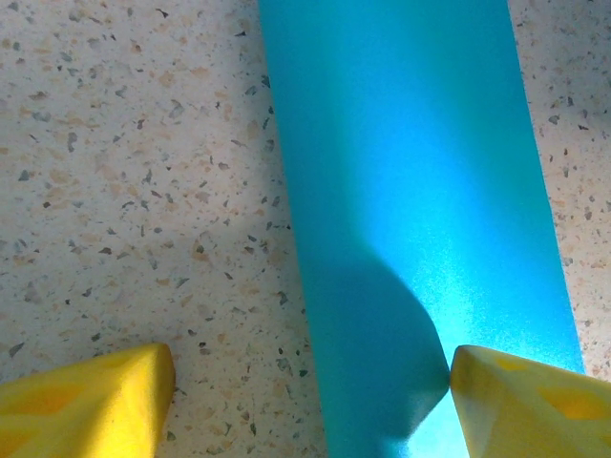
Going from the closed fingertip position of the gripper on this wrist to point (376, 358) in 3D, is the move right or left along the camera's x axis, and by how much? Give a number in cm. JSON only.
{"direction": "right", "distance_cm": 1.8}

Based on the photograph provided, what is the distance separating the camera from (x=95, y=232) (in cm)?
9.4

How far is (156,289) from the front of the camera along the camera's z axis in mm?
96

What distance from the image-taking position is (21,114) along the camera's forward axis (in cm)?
9.3

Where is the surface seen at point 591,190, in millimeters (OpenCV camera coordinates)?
(99, -13, 127)

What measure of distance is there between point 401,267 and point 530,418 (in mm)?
46

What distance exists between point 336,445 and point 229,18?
12.3 cm

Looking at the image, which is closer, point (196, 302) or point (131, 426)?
point (131, 426)

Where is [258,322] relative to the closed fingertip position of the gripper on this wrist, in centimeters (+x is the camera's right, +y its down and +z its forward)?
(-1.4, -0.9, 0.8)

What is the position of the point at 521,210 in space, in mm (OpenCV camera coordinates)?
(67, -6, 114)

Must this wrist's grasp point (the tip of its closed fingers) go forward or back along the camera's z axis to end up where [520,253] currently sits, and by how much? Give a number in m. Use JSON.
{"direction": "forward", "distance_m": 0.019}

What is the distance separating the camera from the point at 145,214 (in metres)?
0.097

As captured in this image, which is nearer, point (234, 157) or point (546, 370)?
point (546, 370)

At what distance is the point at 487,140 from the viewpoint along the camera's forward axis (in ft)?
0.370

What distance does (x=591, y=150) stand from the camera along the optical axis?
12.8 centimetres

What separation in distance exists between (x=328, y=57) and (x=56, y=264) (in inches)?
3.53

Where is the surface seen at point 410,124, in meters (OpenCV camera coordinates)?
(0.030, -0.030, 0.106)

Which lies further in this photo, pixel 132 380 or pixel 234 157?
pixel 234 157

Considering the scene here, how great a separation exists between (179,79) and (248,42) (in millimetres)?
23

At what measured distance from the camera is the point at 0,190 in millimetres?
90

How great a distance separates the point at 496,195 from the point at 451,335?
4.4 centimetres

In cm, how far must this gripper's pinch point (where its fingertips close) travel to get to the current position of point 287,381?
1.2

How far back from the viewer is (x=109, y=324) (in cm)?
9.3

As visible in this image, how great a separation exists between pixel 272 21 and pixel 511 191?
0.087 m

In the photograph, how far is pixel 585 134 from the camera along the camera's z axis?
128 mm
